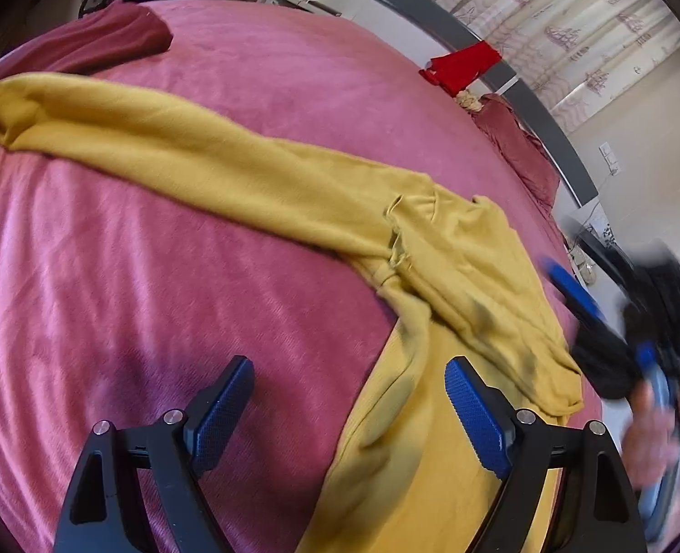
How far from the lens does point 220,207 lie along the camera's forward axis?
0.137 meters

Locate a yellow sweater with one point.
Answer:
[464,284]

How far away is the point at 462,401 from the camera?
8.7cm

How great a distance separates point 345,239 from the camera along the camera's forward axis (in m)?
0.169

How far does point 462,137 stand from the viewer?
65.0cm

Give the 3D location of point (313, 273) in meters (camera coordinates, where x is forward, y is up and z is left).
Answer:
(0.158, 0.001, 0.015)

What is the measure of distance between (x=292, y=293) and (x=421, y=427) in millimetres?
105

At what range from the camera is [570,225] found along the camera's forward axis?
56.34 inches

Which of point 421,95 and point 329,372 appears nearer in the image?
point 329,372

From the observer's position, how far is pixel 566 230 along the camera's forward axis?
4.797 ft

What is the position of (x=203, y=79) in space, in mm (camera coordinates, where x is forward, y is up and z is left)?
(183, 175, 124)

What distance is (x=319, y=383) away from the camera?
12.9cm

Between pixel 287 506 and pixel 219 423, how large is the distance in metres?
0.060

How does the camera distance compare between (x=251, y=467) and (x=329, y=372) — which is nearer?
(x=251, y=467)

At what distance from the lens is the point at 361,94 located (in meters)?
0.361

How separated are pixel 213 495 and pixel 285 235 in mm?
136

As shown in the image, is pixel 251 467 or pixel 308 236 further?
pixel 308 236

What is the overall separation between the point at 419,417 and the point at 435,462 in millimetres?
34
